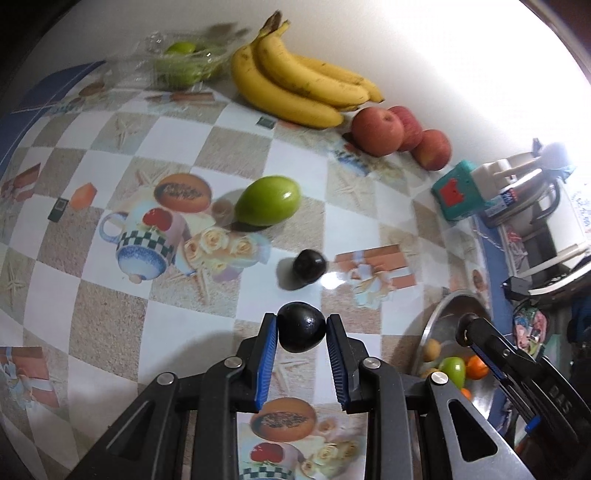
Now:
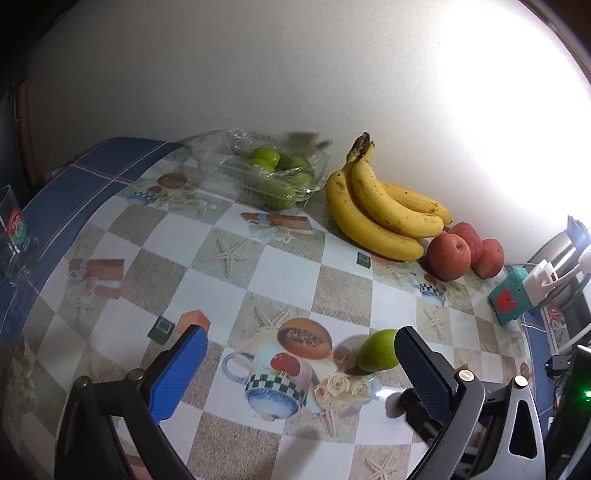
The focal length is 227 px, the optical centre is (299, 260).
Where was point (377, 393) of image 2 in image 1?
[265, 255]
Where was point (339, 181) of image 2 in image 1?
[245, 54]
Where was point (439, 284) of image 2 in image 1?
[364, 156]
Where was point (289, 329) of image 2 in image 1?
[166, 185]
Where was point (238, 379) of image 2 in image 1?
[111, 238]
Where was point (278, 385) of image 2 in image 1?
[147, 241]
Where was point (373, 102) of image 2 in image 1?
out of view
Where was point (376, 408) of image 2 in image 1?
[263, 274]
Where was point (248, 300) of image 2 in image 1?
[133, 164]
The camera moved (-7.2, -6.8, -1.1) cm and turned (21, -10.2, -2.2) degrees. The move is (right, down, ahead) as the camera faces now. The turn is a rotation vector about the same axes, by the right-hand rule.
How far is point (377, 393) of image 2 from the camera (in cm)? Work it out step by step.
Same point in image 1: (265, 255)
Lens distortion: too large to triangulate
Depth by eye ≈ 18.3 cm
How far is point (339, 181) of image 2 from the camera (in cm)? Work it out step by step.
Same point in image 1: (245, 54)
Lens distortion: too large to triangulate
Depth by eye ≈ 28.8 cm
